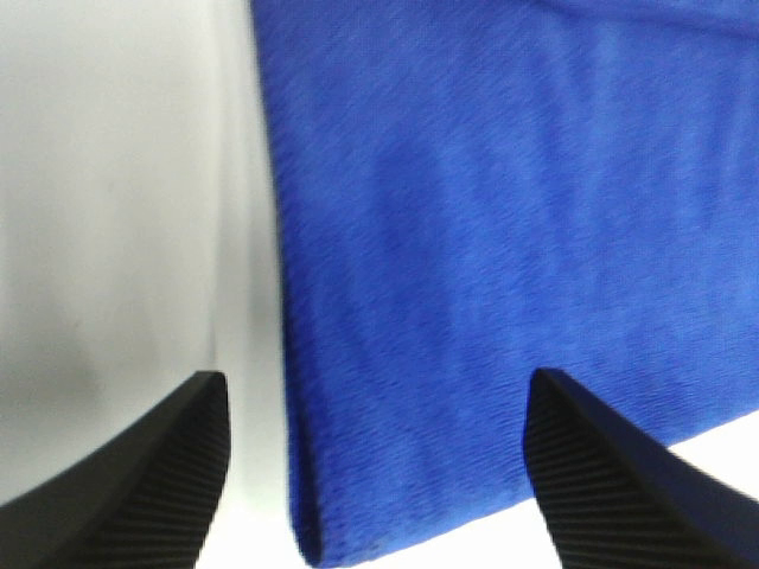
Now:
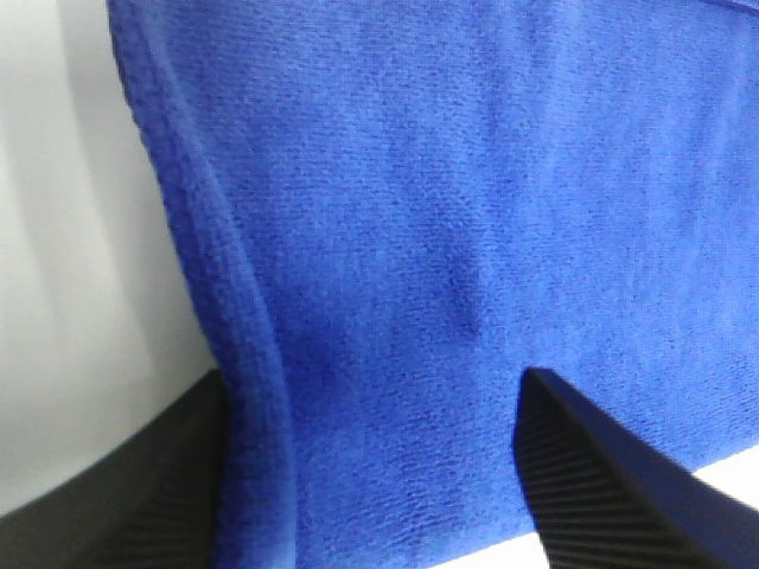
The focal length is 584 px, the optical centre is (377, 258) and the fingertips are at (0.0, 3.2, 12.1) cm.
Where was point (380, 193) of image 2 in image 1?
[472, 209]
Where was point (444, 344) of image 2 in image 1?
[519, 325]
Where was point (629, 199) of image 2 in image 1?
[659, 202]
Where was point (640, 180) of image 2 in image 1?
[668, 185]
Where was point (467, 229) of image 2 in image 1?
[536, 232]
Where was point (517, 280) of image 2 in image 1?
[574, 272]
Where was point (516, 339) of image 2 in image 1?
[575, 319]
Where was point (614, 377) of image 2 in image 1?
[653, 348]
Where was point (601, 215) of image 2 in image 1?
[637, 216]
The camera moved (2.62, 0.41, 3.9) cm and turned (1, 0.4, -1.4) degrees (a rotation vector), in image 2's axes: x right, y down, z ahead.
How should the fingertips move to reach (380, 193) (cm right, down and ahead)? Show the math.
Same point in image 1: (472, 209)
Lens distortion: small
With the camera's turn undone = (472, 209) rotated by (-1, -0.4, 1.4) degrees = (469, 222)
Disparity in x = 469 − 380 = 89 px
Pixels from centre = 469 − 377 = 92 px
Depth = (focal length × move right − pixels from centre × move ahead) / disparity = (584 × 2.62 − 92 × 3.9) / 89 = (1530.08 − 358.8) / 89 = 1171.28 / 89 = 13.2 cm
Right of the camera = (x − centre x) × depth / focal length = (380 − 377) × 13.2 / 584 = 0.1 cm
Down from the camera = (y − centre y) × depth / focal length = (193 − 258) × 13.2 / 584 = -1.5 cm
Offset = (right, down, depth) − fingertips = (0.1, -1.5, 13.2) − (0.0, 3.2, 12.1) = (0.1, -4.7, 1.1) cm
Between the fingers? no
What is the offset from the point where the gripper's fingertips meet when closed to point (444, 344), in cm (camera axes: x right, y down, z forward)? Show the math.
Same point in image 1: (519, 325)
Lens distortion: small
With the camera's turn undone = (519, 325) rotated by (-1, -0.4, 1.4) degrees = (513, 339)
Disparity in x = 513 − 444 = 69 px
Pixels from centre = 513 − 377 = 136 px
Depth = (focal length × move right − pixels from centre × move ahead) / disparity = (584 × 2.62 − 136 × 3.9) / 69 = (1530.08 − 530.4) / 69 = 999.68 / 69 = 14.5 cm
Right of the camera = (x − centre x) × depth / focal length = (444 − 377) × 14.5 / 584 = 1.7 cm
Down from the camera = (y − centre y) × depth / focal length = (344 − 258) × 14.5 / 584 = 2.1 cm
Offset = (right, down, depth) − fingertips = (1.7, 2.1, 14.5) − (0.0, 3.2, 12.1) = (1.7, -1.1, 2.4) cm
Between the fingers? no
